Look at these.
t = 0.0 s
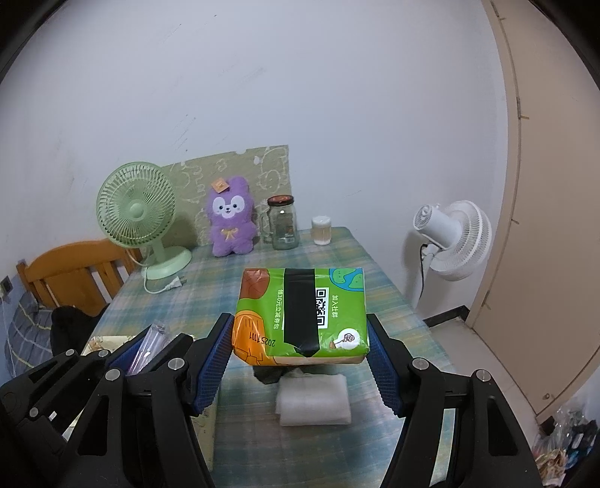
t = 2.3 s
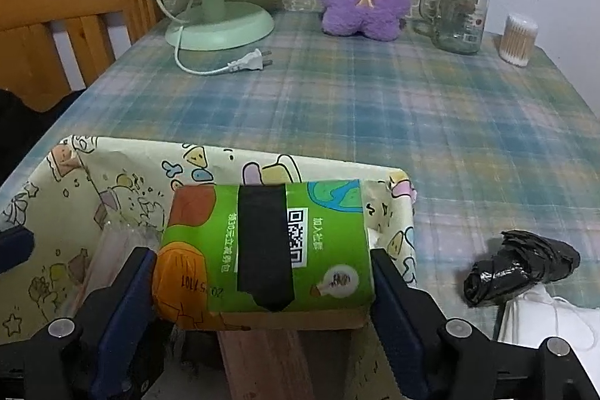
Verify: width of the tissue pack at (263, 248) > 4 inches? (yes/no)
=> No.
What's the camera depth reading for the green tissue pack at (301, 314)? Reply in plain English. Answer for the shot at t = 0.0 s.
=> Its depth is about 4.5 inches.
